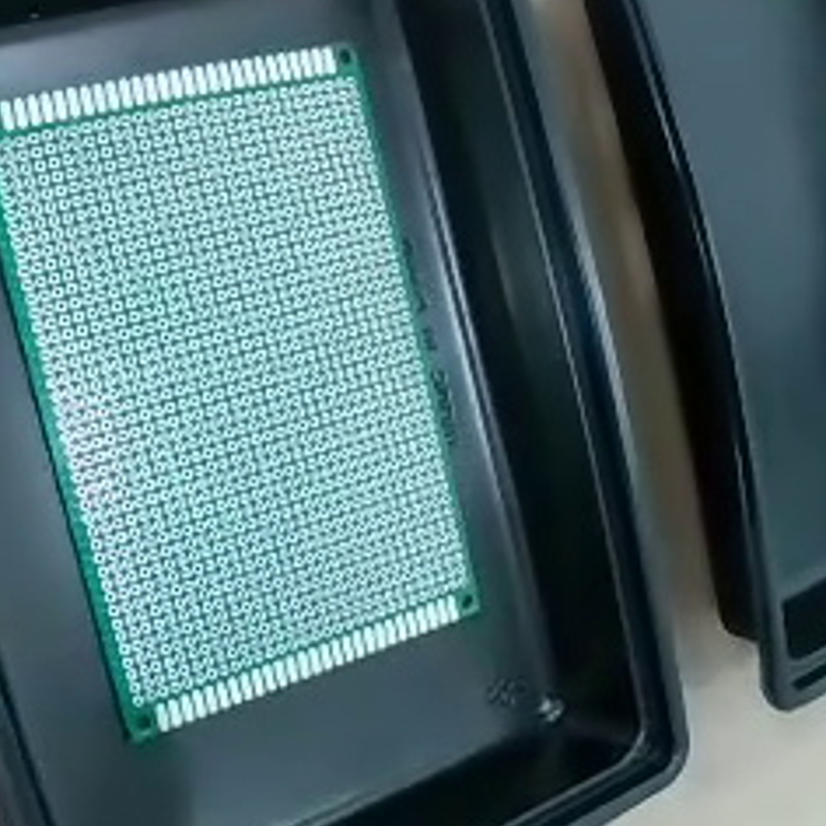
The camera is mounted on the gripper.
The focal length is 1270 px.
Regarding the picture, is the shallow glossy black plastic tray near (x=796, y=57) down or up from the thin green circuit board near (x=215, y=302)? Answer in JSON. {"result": "up"}
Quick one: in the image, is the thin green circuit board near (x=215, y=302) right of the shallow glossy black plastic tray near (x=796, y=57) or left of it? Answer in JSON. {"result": "left"}
